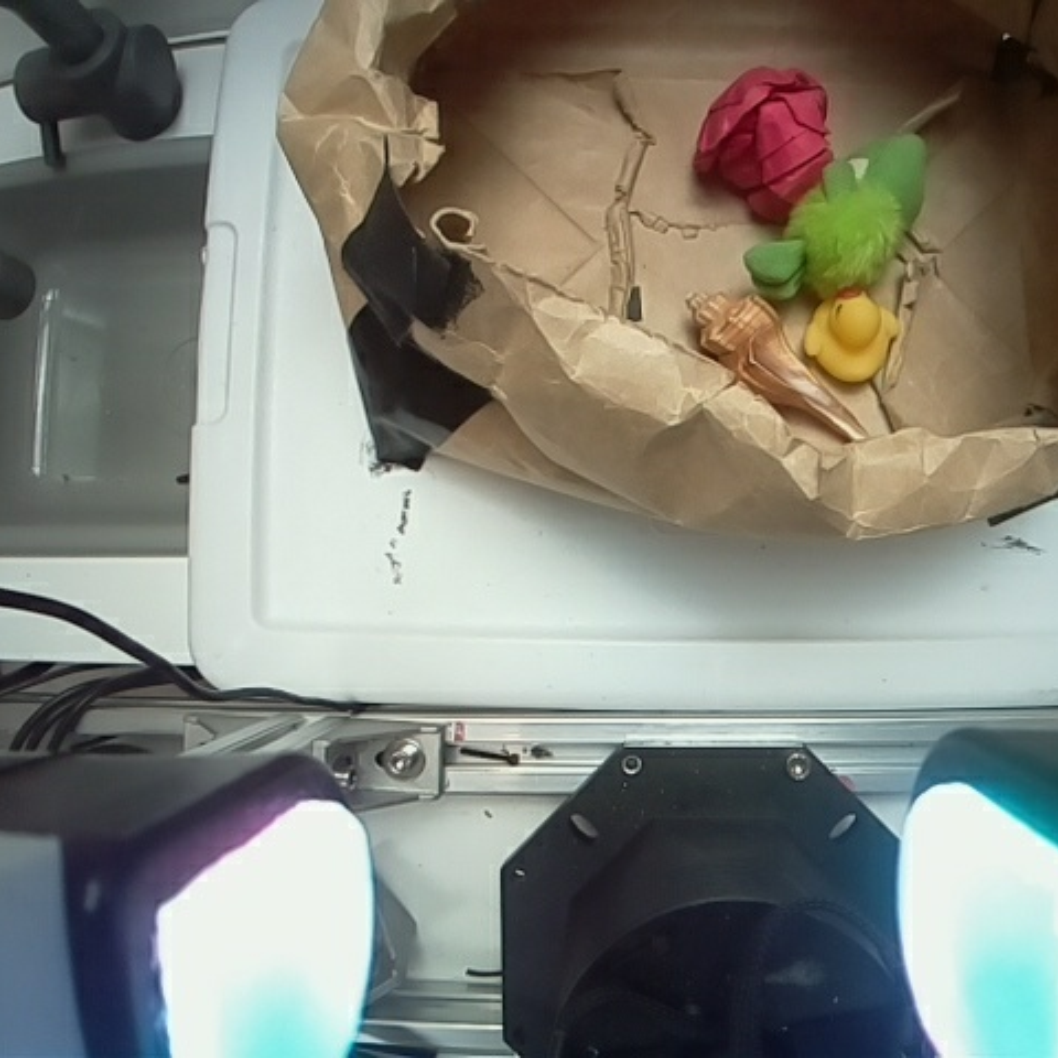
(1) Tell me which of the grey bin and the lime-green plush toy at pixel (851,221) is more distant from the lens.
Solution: the grey bin
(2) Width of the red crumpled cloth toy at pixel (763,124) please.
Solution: 4.8 centimeters
